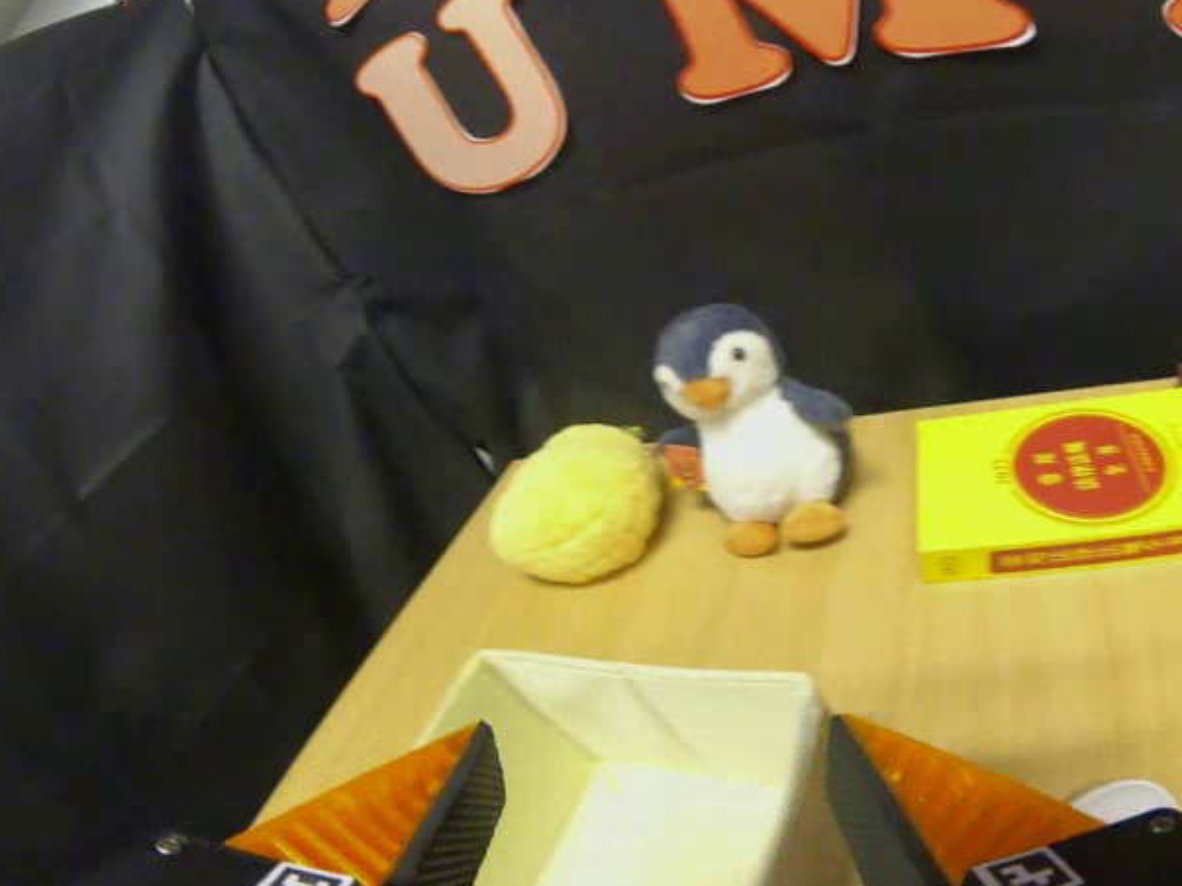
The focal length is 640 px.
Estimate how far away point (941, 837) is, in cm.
8.2
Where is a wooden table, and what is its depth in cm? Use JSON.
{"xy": [1143, 659], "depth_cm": 30.3}
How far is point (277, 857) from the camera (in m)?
0.07
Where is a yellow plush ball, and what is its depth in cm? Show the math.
Position in the image: (577, 506)
Opposite edges: (499, 485), (659, 522)
Apparent size = √((659 - 499)² + (522 - 485)²) = 164 px
True size ≈ 15.1 cm
Distance = focal length · true size / apparent size = 640 · 15.1 / 164 = 58.9 cm
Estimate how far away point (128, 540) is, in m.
0.71
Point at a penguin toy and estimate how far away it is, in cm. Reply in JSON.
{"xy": [751, 428], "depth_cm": 50.6}
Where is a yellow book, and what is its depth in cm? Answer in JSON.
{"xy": [1073, 485], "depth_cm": 40.8}
